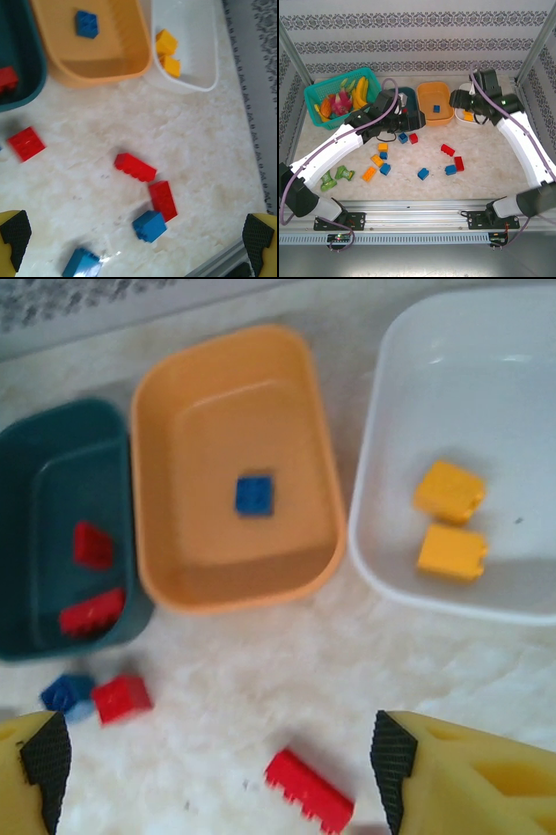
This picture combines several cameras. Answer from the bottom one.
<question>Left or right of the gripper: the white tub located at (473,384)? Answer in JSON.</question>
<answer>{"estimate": "right"}</answer>
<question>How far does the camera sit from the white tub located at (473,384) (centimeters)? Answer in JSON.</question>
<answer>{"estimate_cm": 38.1}</answer>
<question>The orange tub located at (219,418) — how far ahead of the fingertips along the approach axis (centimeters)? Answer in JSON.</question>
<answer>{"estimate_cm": 39.8}</answer>
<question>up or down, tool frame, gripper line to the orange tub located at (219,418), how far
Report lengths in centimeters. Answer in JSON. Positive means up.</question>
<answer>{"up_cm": 0.4}</answer>
